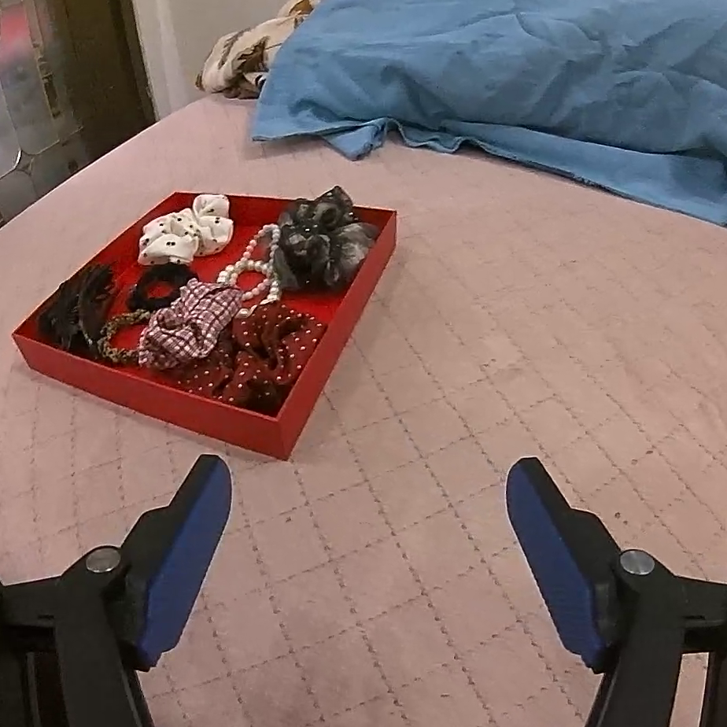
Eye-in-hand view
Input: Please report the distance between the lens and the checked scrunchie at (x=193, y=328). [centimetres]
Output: Its depth is about 27.4 cm.
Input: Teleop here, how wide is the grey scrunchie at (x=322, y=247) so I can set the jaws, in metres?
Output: That'd be about 0.078 m.
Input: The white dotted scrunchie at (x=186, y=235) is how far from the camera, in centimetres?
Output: About 39.7 cm.
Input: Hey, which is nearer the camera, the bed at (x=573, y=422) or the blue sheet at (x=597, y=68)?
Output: The bed.
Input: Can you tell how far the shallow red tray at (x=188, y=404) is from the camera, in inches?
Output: 10.1 in, roughly.
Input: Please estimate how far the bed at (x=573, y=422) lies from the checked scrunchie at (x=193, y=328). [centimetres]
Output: Straight line: 23.7 cm.
